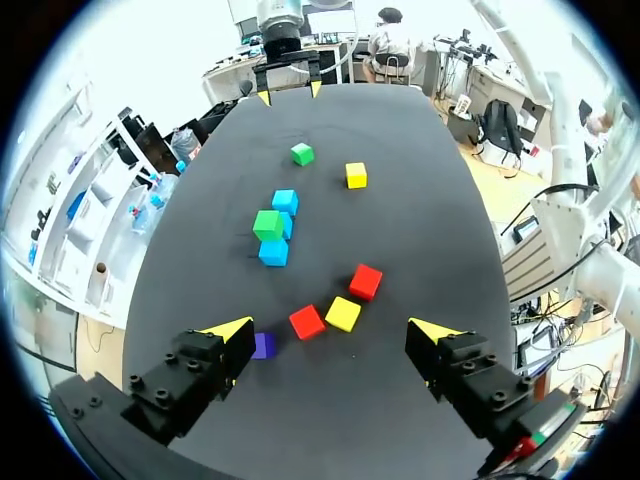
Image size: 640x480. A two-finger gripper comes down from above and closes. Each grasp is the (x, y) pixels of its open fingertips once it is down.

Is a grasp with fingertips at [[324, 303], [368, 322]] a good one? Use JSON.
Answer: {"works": true}

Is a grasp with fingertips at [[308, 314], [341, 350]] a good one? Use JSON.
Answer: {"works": false, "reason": "slips"}

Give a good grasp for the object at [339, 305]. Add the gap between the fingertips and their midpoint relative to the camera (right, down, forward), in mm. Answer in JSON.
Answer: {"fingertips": [[326, 305], [361, 327]], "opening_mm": 51, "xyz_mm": [17, 86, 240]}

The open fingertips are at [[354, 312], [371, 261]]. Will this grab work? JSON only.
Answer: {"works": false, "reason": "blocked"}

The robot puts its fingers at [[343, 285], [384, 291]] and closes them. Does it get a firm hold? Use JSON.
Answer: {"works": true}

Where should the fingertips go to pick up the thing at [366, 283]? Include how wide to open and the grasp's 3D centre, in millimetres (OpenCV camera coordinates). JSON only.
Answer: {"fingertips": [[346, 278], [384, 294]], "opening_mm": 51, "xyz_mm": [44, 52, 256]}

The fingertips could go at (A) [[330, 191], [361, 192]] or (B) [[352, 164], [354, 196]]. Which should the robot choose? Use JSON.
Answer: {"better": "B", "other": "slips"}

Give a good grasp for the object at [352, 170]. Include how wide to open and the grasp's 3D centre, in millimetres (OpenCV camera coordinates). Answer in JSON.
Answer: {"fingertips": [[340, 180], [370, 178]], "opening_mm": 51, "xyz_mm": [44, -110, 341]}

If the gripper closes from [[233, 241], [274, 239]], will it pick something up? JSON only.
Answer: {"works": false, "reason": "finger_hits_object"}

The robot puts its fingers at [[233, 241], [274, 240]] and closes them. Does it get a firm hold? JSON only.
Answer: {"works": false, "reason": "finger_hits_object"}

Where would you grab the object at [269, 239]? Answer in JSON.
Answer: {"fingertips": [[248, 236], [299, 238]]}

